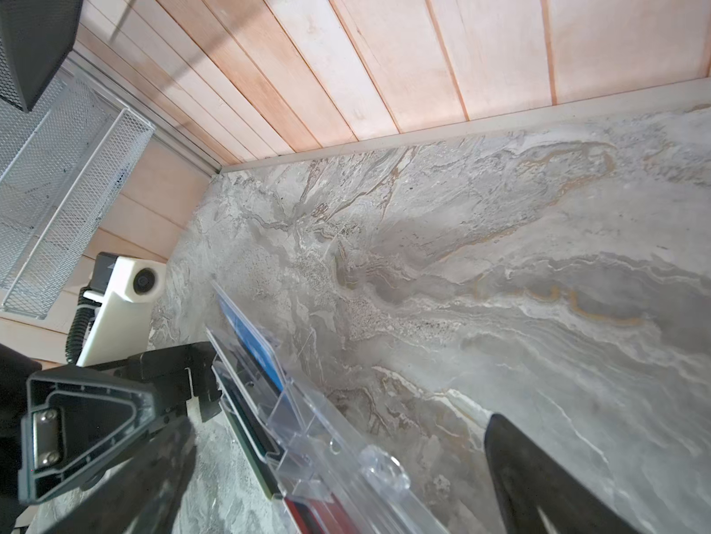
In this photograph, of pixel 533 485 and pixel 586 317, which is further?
pixel 586 317

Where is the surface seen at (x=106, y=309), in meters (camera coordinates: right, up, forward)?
(-0.192, -0.030, 0.219)

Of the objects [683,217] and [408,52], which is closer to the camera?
[683,217]

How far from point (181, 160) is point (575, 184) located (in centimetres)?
68.4

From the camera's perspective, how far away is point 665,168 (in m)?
0.170

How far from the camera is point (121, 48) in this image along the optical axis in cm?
41.5

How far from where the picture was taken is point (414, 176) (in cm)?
27.4

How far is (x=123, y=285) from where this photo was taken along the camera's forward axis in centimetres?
22.0

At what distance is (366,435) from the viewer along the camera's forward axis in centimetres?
20.5

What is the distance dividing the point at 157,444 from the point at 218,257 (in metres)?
0.408

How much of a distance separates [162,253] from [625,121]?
728 mm

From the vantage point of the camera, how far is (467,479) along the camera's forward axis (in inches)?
6.52

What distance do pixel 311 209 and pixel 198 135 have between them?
383 millimetres

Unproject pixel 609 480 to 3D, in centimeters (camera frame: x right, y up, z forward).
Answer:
(11.0, -8.6, 13.8)

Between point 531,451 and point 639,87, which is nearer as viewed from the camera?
point 531,451

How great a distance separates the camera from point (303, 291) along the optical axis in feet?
0.988

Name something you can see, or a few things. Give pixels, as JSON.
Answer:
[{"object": "acrylic stand", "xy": [301, 416]}]

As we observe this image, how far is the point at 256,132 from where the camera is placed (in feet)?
1.560
